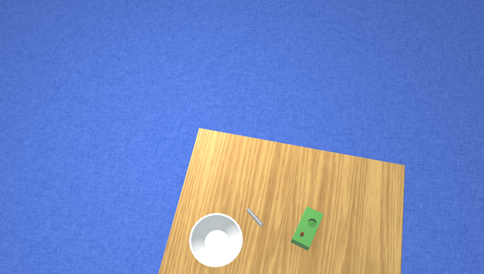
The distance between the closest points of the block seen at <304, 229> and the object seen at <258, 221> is 7.4 cm.
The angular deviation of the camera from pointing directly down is 26 deg.
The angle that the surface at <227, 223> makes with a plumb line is 41 deg.
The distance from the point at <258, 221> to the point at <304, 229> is 10.8 cm.
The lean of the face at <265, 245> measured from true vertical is 90 deg.
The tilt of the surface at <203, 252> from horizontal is 45 deg.
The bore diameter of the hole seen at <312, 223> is 2.1 cm.
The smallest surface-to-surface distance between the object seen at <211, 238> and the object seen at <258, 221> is 4.9 cm.
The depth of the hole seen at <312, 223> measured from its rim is 1.6 cm.
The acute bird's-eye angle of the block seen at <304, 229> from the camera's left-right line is 63 deg.
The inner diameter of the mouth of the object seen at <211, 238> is 11.1 cm.
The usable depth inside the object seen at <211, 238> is 3.1 cm.
